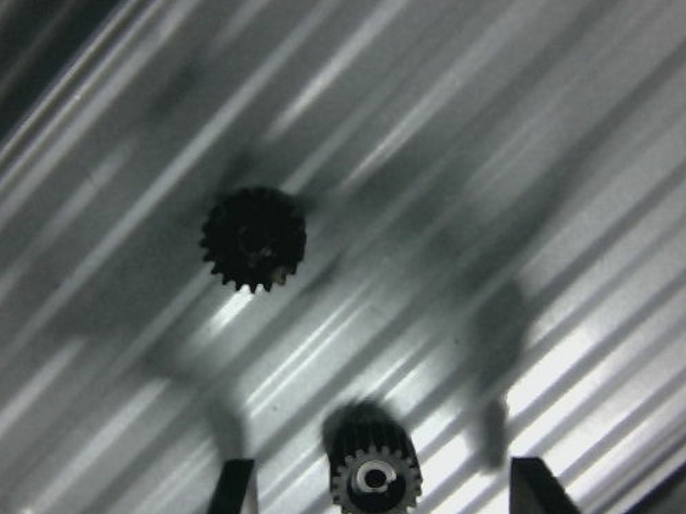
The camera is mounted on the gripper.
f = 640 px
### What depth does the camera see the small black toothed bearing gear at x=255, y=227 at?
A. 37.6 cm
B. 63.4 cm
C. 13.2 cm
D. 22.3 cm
C. 13.2 cm

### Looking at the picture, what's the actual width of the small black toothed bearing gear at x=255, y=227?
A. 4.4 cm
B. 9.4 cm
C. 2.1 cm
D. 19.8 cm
C. 2.1 cm

